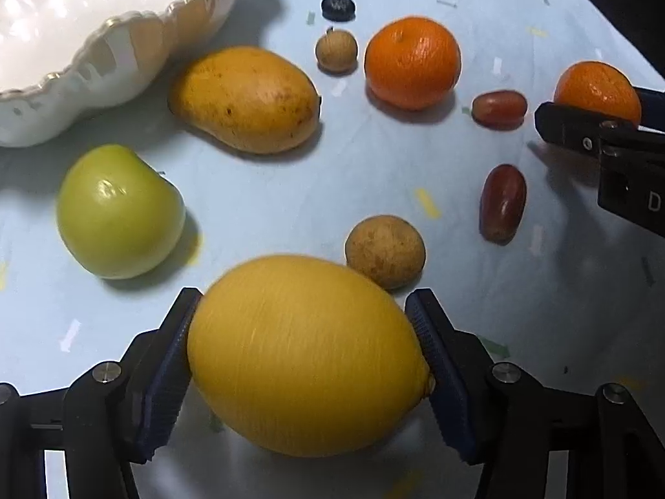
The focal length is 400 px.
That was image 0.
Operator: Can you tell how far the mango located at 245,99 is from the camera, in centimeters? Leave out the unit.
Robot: 15.4
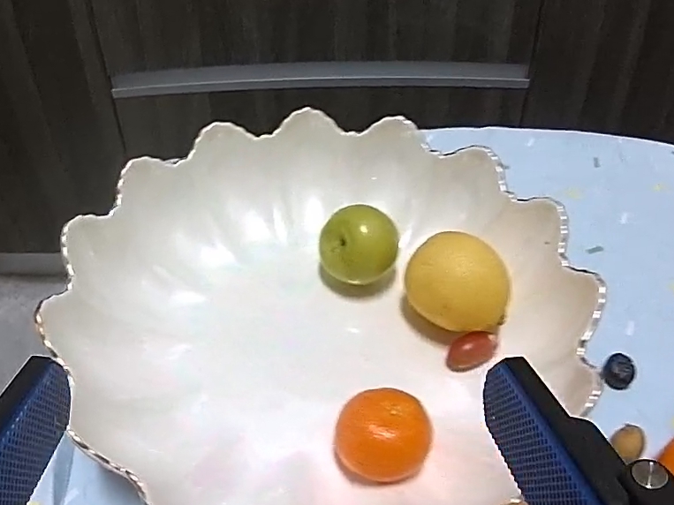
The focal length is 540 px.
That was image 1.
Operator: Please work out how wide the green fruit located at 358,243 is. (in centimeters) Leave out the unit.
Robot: 4.7
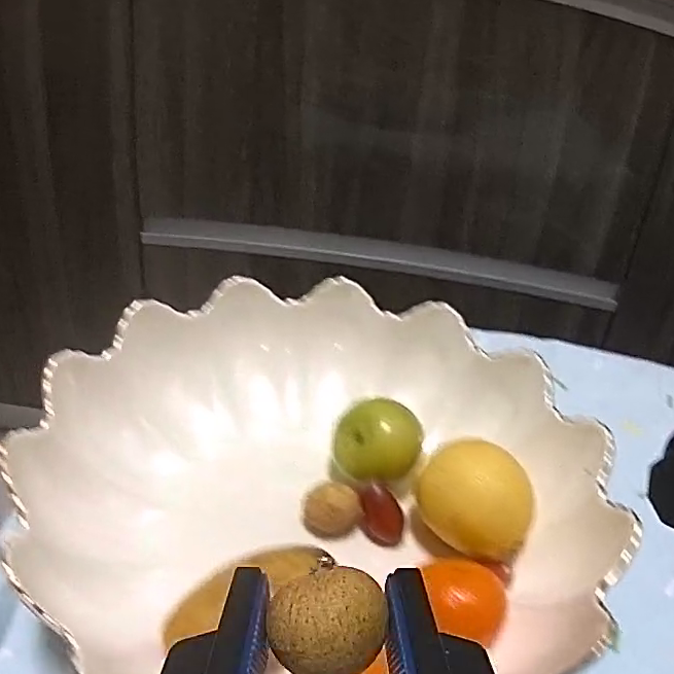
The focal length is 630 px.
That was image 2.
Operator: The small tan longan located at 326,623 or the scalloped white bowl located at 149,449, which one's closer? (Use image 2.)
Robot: small tan longan
